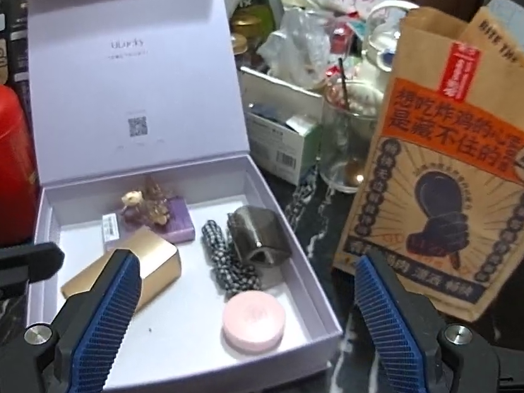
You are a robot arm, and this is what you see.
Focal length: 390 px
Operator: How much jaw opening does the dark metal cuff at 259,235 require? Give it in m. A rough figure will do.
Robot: 0.04 m
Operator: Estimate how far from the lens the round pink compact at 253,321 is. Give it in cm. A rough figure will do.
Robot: That's 29 cm.
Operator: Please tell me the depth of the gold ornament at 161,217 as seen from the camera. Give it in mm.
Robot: Close to 365 mm.
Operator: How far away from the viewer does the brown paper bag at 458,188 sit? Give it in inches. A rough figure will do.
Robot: Approximately 10 in.
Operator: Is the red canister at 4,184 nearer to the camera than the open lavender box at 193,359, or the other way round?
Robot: The open lavender box is in front.
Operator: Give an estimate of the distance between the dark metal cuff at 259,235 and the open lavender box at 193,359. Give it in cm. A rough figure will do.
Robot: Best guess: 12 cm.
